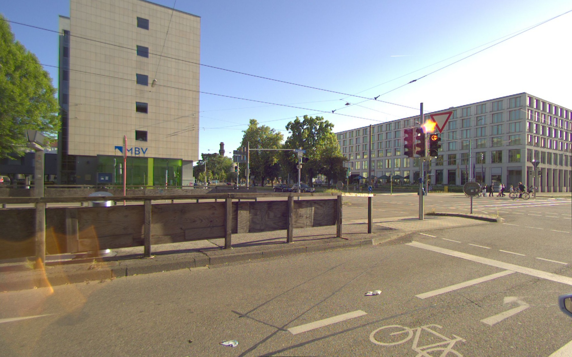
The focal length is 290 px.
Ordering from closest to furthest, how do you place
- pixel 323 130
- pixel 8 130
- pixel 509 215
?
pixel 509 215, pixel 8 130, pixel 323 130

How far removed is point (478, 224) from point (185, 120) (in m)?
35.8

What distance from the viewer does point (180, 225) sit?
5.35m

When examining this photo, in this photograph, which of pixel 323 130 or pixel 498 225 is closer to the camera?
pixel 498 225

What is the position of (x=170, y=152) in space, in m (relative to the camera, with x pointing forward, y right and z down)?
(37.42, -15.03, -3.44)

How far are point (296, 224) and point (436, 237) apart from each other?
3993 millimetres

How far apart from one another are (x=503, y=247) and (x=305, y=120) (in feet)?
196

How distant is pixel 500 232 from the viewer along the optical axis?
8.76m

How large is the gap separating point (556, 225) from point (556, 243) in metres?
3.83

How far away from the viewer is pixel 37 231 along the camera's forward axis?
4.30 meters

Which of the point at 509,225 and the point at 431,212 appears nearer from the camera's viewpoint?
the point at 509,225

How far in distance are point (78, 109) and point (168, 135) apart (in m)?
9.56

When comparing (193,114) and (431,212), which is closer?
(431,212)

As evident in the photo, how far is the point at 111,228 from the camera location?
480cm

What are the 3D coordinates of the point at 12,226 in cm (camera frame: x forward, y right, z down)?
(418, -393, 64)

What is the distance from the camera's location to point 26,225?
4253 mm

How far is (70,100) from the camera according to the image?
3221 centimetres

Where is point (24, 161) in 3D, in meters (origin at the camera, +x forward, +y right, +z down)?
(55.30, -49.74, -3.43)

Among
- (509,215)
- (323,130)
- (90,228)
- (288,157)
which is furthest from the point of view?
(288,157)

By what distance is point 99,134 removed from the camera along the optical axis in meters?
33.5

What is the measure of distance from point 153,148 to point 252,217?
1362 inches

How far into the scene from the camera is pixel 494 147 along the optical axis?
246 feet

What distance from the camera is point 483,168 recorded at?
3032 inches
